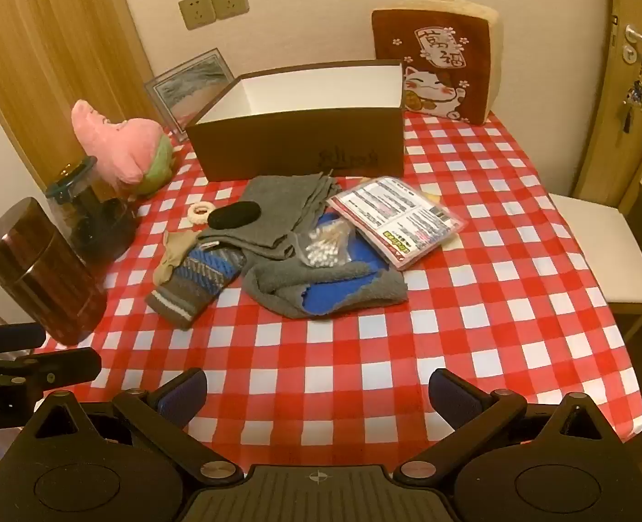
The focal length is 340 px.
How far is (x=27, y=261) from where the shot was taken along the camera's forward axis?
0.962ft

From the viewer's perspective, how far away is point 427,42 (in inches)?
20.24

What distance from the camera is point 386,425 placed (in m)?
0.27

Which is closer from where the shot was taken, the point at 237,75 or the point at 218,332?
the point at 218,332

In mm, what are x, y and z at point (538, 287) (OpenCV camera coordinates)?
(248, 25, 333)

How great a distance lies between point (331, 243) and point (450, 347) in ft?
0.56

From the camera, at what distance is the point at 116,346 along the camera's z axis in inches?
14.76

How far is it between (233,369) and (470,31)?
0.63 m

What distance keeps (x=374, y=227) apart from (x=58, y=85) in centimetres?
63.6

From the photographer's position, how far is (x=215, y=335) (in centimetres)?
36.5

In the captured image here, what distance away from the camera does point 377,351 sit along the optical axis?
321 millimetres

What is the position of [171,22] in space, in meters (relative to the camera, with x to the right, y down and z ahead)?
(-0.380, -0.629, 0.664)

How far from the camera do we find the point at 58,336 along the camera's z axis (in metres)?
0.37

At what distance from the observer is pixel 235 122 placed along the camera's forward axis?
47.9 cm

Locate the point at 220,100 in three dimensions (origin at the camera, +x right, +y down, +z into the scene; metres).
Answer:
(-0.192, -0.314, 0.591)

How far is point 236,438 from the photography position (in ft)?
0.90

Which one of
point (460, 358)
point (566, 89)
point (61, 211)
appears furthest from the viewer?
point (566, 89)

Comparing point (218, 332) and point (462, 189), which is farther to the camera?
point (462, 189)

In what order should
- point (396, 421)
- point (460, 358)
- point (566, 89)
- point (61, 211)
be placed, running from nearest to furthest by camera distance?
1. point (396, 421)
2. point (460, 358)
3. point (61, 211)
4. point (566, 89)

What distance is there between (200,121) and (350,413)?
516mm

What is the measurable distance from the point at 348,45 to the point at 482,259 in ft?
2.16

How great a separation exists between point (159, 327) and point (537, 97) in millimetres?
1072

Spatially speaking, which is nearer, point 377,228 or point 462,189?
point 377,228
